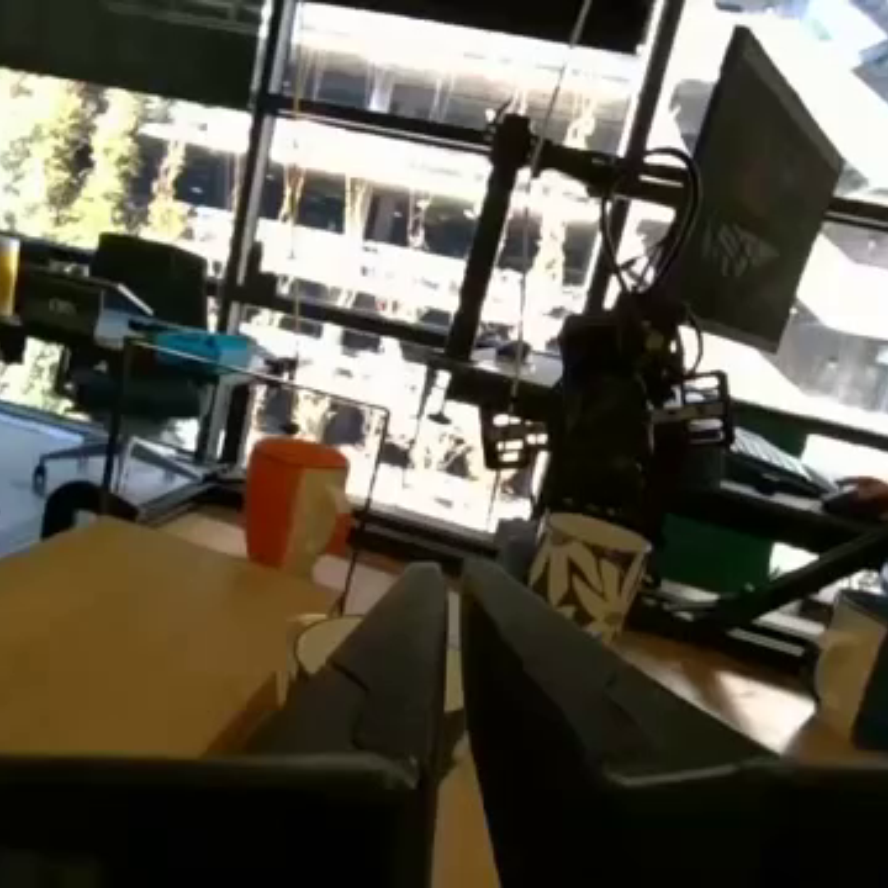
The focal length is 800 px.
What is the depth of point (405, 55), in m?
3.253
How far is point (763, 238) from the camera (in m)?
1.216
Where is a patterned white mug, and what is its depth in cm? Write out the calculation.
Location: (588, 573)
Opposite edges: (535, 554), (636, 594)
Size in pixels = sqrt((636 - 535)^2 + (594 - 554)^2) = 109 px
Physical size ≈ 8.1 cm
Distance = focal length * physical size / size in pixels = 800 * 8.1 / 109 = 59.4 cm
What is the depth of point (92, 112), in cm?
348.1
